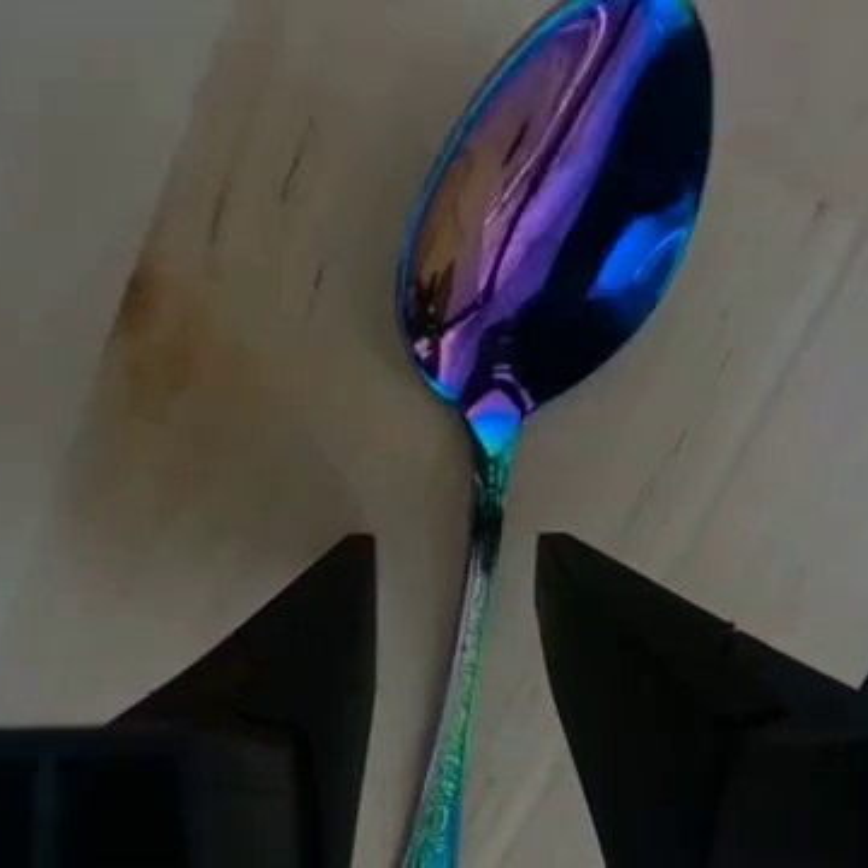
Prompt: Determine the left-right offset of the spoon at [555, 218] from the fingertips. I need it in mm.
Response: 9 millimetres right.

Prompt: For the hand to aim right at the spoon at [555, 218], up or down according to its camera?
Response: Up.

